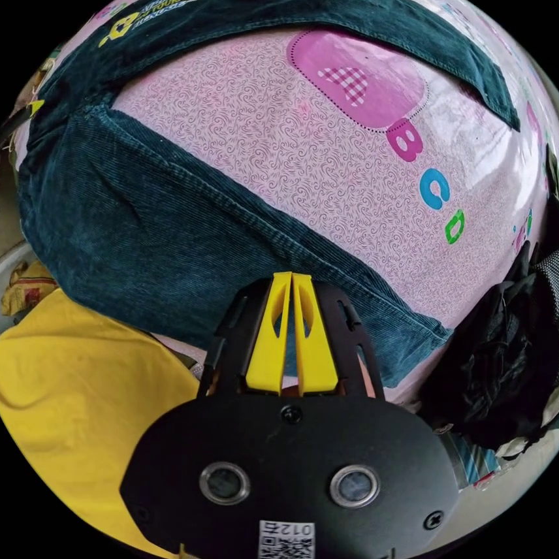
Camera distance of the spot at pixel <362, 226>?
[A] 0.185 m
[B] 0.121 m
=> [A] 0.185 m
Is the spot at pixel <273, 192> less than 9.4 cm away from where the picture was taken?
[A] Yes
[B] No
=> [B] No
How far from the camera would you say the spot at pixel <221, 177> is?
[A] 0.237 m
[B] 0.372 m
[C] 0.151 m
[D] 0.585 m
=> [C] 0.151 m
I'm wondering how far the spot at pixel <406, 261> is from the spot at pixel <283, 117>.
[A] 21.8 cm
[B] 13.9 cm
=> [A] 21.8 cm
